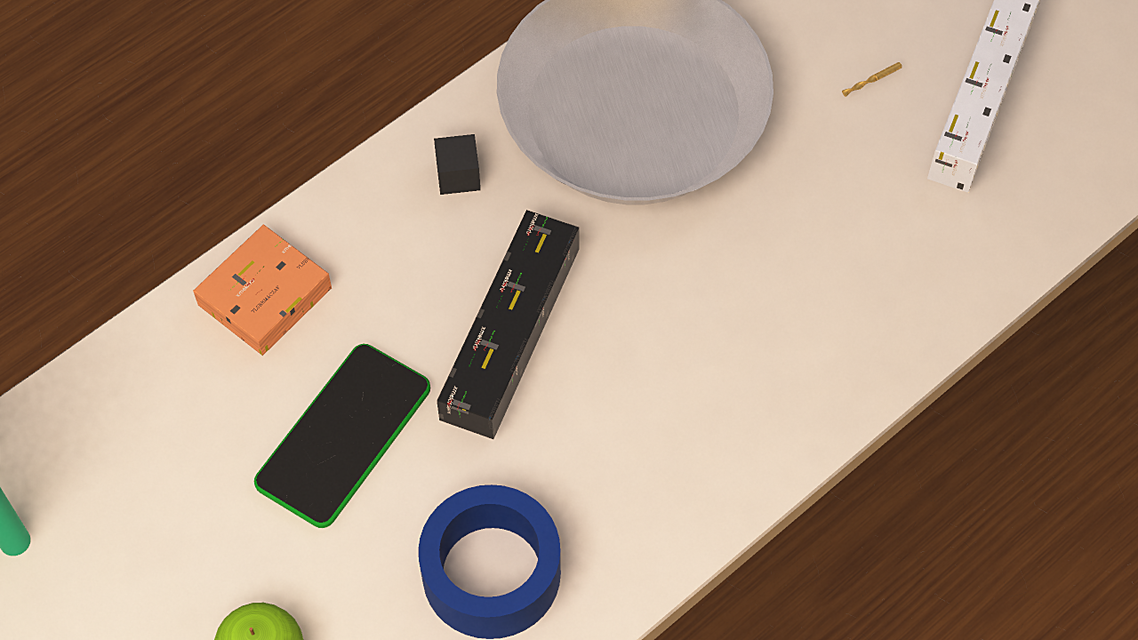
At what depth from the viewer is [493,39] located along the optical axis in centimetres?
279.9

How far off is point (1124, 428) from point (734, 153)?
1.004 meters

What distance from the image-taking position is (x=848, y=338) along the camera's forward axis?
65.16 inches

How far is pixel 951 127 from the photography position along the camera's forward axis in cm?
170.2

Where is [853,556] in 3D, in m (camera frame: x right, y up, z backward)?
(0.347, -0.288, -2.423)

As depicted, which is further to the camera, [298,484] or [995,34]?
[995,34]

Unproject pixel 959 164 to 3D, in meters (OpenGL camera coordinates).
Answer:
(0.332, 0.133, -1.693)

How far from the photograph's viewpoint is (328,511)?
157.2cm

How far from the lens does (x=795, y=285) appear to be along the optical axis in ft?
5.509

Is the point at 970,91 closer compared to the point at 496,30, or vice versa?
the point at 970,91

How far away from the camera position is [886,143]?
1748 millimetres

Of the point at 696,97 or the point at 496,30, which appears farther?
the point at 496,30

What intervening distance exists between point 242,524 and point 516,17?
54.63 inches

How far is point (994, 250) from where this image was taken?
169.6cm

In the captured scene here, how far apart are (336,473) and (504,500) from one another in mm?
147

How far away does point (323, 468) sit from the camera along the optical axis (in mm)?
1590

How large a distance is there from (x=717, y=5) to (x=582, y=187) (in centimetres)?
20.9

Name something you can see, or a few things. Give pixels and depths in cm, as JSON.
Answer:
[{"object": "phone", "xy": [342, 436], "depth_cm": 160.3}, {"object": "box", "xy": [262, 289], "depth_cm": 164.8}]
